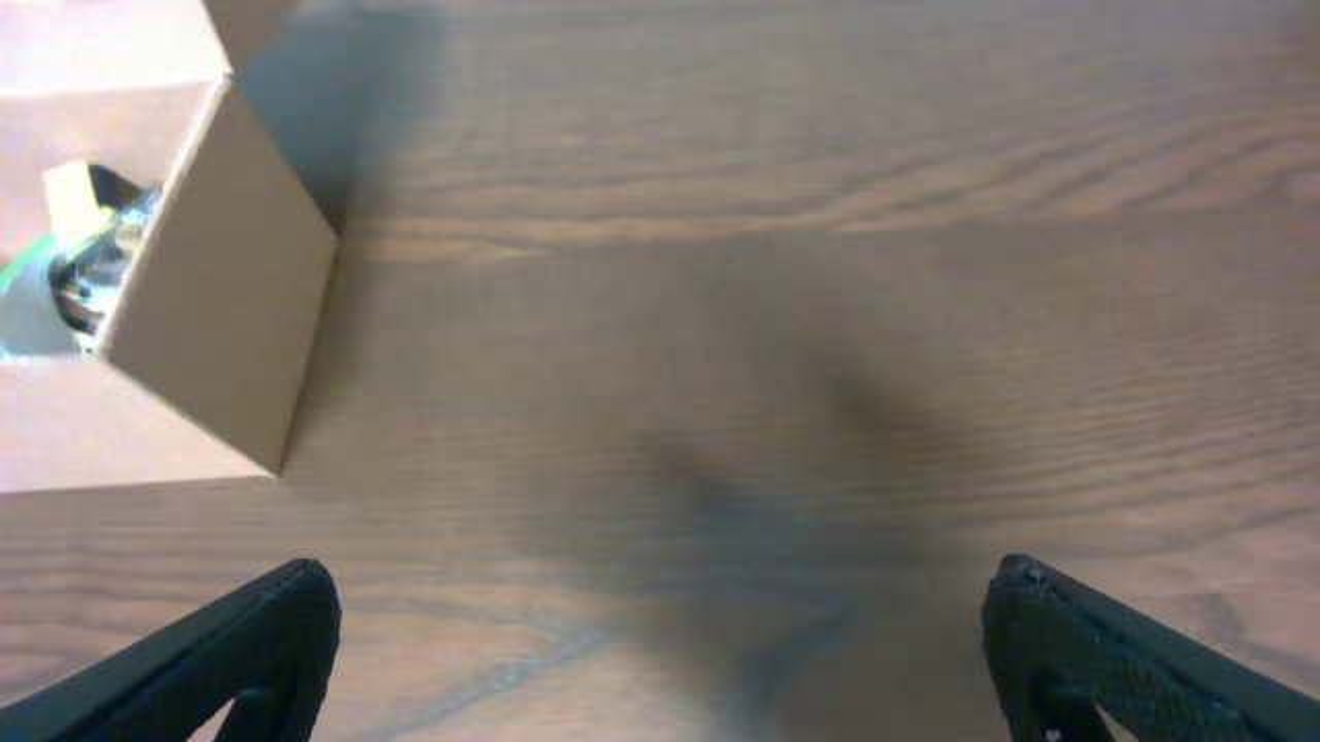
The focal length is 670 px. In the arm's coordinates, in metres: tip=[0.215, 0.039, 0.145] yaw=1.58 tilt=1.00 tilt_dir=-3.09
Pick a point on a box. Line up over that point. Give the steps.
Box: pixel (157, 411)
Spot straight below the gripper: (686, 717)
Offset right in the image ~ -0.177 m
Offset up in the image ~ 0.088 m
Image right, in the arm's axes = (cos(yaw), sin(yaw)) = (cos(1.58), sin(1.58)) = (-0.009, 1.000)
Image up, in the arm's axes = (-sin(yaw), cos(yaw)) = (-1.000, -0.009)
Move = offset right * image right + offset up * image up = -0.177 * (-0.009, 1.000) + 0.088 * (-1.000, -0.009) = (-0.086, -0.178) m
New position = tip + move = (0.215, 0.039) + (-0.086, -0.178) = (0.129, -0.139) m
Length of the move = sqrt((-0.086)**2 + (-0.178)**2) = 0.198 m
Already lined up (within 0.02 m)? 0.198 >= 0.02, so no
